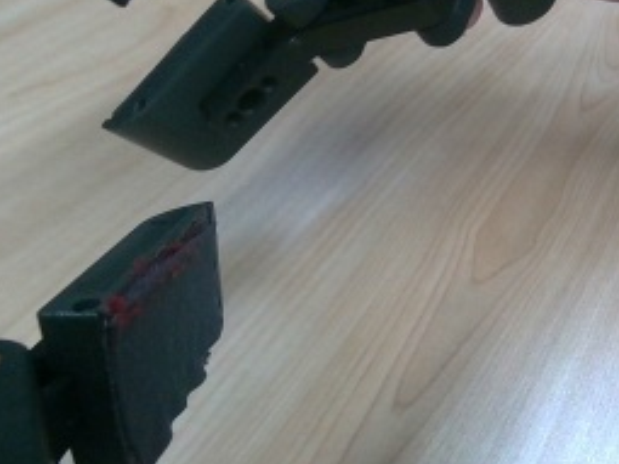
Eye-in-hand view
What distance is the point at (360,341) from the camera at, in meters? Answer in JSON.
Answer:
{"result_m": 0.19}
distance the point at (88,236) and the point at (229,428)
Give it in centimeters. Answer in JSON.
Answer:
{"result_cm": 10}
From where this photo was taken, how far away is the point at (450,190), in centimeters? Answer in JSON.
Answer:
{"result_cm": 23}
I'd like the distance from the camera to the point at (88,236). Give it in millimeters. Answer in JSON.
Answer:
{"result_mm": 215}
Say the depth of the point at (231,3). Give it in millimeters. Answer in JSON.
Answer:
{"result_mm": 104}
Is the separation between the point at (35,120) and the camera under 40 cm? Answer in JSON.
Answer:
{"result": true}
